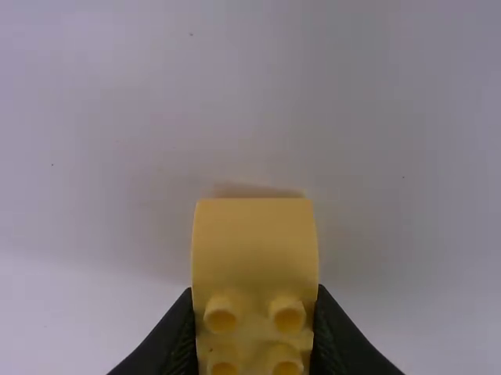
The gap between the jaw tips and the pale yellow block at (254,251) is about 2.8 centimeters.
